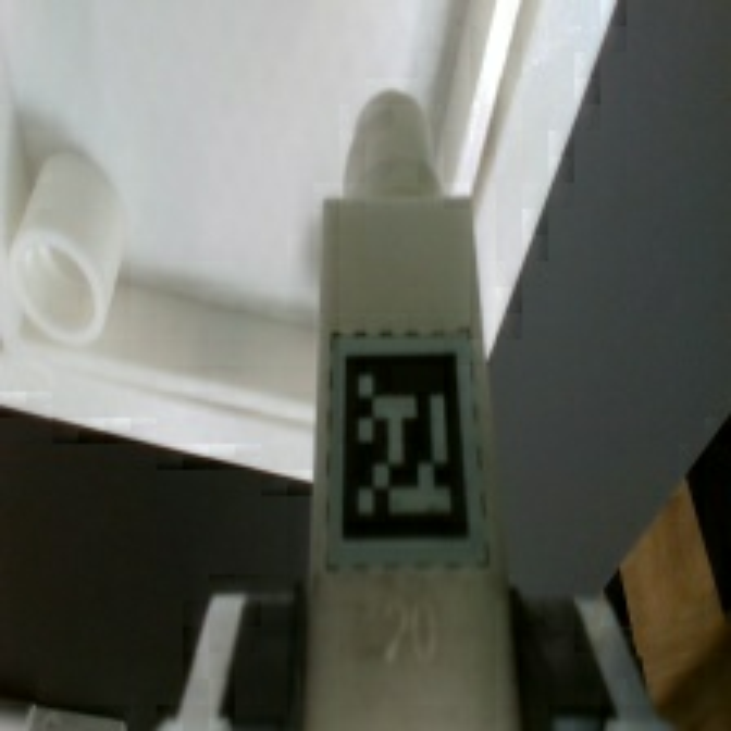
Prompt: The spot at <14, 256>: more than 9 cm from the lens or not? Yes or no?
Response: Yes.

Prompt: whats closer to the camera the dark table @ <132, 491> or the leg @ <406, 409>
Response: The leg, by the look of it.

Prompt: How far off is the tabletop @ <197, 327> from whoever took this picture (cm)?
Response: Roughly 22.3 cm.

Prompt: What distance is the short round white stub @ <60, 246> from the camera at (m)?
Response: 0.183 m.

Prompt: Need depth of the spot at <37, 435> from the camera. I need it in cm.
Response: Around 27.2 cm.

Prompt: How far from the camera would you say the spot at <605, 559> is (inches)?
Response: Roughly 13.0 in.

